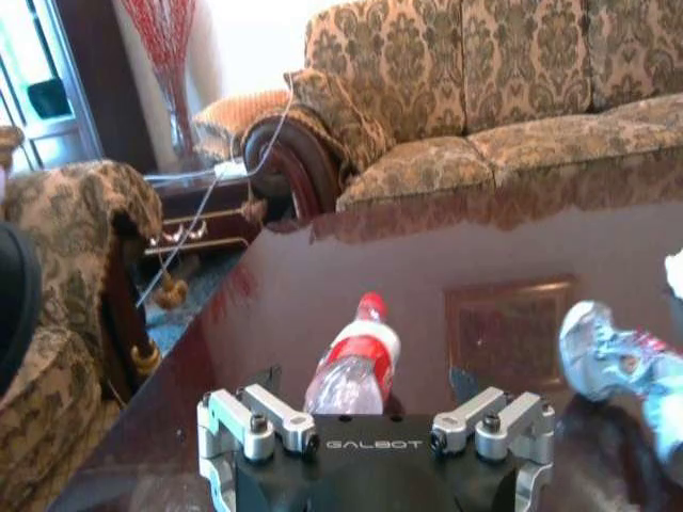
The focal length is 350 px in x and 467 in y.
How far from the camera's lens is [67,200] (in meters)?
0.781

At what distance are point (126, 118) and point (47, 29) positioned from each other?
0.459m

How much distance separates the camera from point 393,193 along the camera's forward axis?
3.681 ft

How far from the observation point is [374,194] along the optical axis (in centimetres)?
114.1

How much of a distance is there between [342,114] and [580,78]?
3.434ft

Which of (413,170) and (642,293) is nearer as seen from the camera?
(642,293)

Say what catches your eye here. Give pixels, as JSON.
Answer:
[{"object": "plastic bottle", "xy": [352, 368]}]

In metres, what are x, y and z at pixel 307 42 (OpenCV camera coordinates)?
(-0.178, -0.776, 1.633)

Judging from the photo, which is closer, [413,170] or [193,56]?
[413,170]

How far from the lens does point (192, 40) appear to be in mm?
1990

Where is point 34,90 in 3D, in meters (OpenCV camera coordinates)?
(-1.682, -0.689, 1.853)

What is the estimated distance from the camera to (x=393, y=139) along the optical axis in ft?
5.030

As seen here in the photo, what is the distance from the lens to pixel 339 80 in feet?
4.370

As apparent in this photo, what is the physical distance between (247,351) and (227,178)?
1040mm

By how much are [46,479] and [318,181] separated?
88.5 cm

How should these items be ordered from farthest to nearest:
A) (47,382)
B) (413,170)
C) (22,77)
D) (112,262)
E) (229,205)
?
1. (22,77)
2. (229,205)
3. (413,170)
4. (112,262)
5. (47,382)

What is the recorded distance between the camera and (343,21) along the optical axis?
158.7 centimetres

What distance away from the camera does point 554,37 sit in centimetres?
146.1
